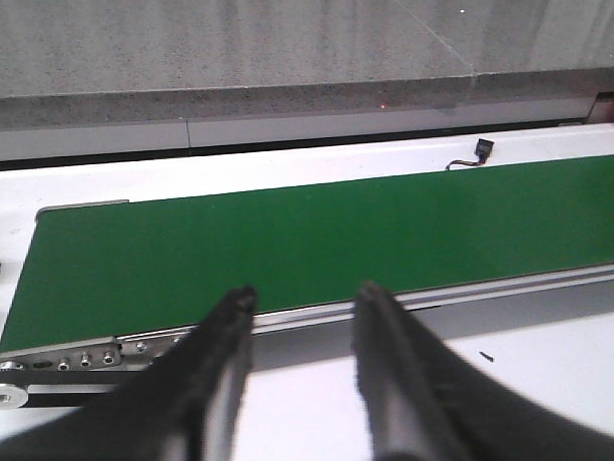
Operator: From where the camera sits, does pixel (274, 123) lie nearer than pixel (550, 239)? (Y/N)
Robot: N
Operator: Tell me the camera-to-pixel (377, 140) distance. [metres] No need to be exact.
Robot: Pixel (377, 140) lies at roughly 0.69 m from the camera.
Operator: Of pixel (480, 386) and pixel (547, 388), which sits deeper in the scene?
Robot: Of pixel (480, 386) and pixel (547, 388), the one farther from the camera is pixel (547, 388).
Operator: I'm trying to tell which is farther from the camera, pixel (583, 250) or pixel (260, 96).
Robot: Looking at pixel (583, 250) and pixel (260, 96), the one further back is pixel (260, 96).
